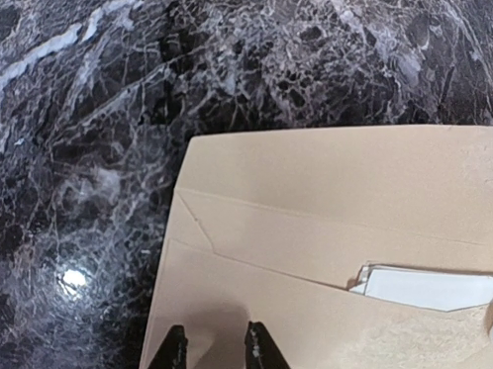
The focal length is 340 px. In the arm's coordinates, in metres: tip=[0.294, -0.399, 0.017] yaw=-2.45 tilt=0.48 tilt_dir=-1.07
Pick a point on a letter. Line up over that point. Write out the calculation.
Letter: pixel (442, 287)
Spot straight below the gripper: (217, 332)
Gap right in the picture ≈ 0.084 m
Gap up in the picture ≈ 0.004 m
Picture right, in the arm's axes = (cos(yaw), sin(yaw)) = (cos(-2.45), sin(-2.45)) = (-0.770, -0.638)
Picture up, in the arm's axes = (-sin(yaw), cos(yaw)) = (0.638, -0.770)
Move = gap right · picture right + gap up · picture up = 0.084 · (-0.770, -0.638) + 0.004 · (0.638, -0.770) = (-0.062, -0.057) m
New position = tip + move = (0.294, -0.399) + (-0.062, -0.057) = (0.232, -0.456) m
Distance to move = √((-0.062)² + (-0.057)²) = 0.084 m
Lined up already (within 0.02 m)? 0.084 ≥ 0.02, so no
